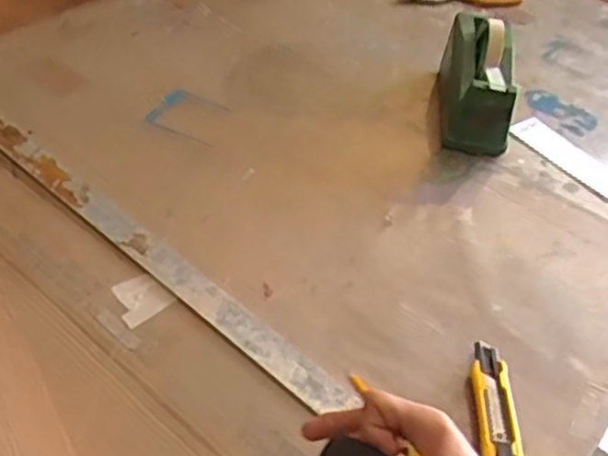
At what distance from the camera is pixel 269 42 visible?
3.480 feet

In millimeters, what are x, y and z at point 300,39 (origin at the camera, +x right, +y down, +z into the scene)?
(-6, -282, 1044)

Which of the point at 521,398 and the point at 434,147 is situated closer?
the point at 521,398

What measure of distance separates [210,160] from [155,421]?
1.151ft

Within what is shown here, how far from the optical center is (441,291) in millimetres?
720

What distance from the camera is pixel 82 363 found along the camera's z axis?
60.8 cm

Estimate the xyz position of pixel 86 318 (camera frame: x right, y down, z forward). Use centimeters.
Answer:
(-20.4, 8.5, 64.4)

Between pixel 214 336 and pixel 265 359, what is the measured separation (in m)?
0.06

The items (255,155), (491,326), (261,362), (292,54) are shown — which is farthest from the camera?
(292,54)

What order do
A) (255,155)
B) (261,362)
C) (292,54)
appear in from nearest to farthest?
(261,362) → (255,155) → (292,54)

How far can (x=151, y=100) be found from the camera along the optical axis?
910 mm

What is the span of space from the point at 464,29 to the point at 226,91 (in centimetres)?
33.4

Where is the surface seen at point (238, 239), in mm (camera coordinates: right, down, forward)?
(-69, 12, 735)

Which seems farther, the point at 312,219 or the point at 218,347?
the point at 312,219

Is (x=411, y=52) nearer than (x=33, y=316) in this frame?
No

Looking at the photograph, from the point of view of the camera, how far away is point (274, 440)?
0.58 meters

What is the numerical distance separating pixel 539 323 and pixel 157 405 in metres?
0.38

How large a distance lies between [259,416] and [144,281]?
184 mm

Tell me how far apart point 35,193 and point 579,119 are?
72.7 centimetres

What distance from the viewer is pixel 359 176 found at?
32.38 inches

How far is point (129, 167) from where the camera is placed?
800 mm

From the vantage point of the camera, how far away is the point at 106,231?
726 mm

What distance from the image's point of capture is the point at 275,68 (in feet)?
3.24
